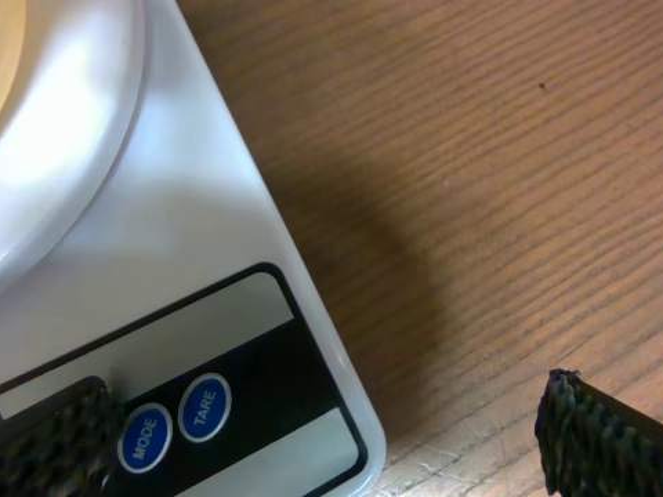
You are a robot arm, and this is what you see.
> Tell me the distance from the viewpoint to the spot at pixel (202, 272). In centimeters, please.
10.2 centimeters.
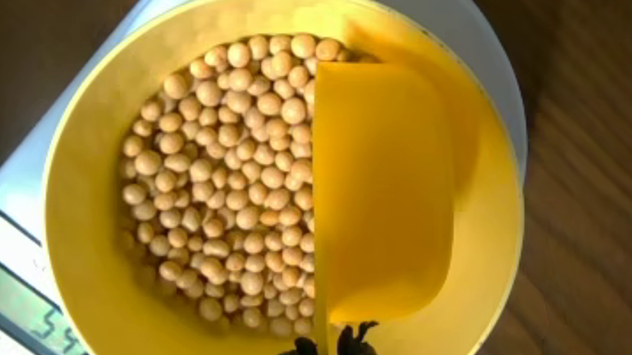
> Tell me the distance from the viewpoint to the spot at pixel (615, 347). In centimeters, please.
25.2 centimeters.
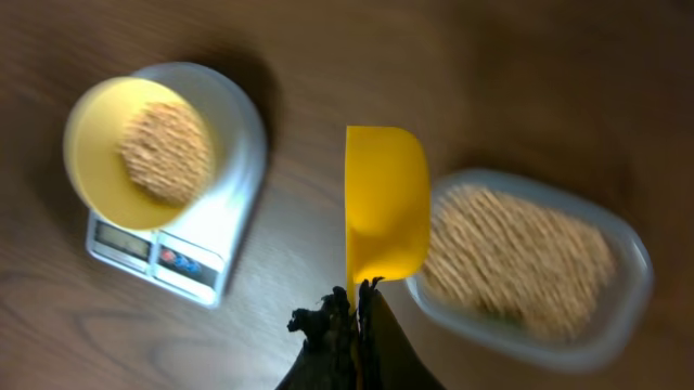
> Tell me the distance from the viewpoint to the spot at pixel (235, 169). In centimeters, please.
30.7 centimeters.
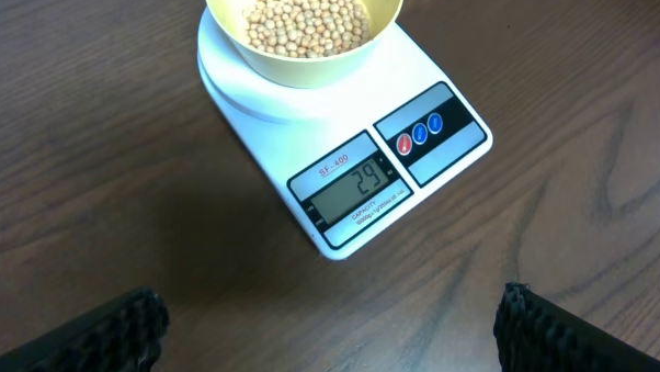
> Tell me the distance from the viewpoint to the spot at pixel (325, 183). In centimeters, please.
23.5 centimeters.
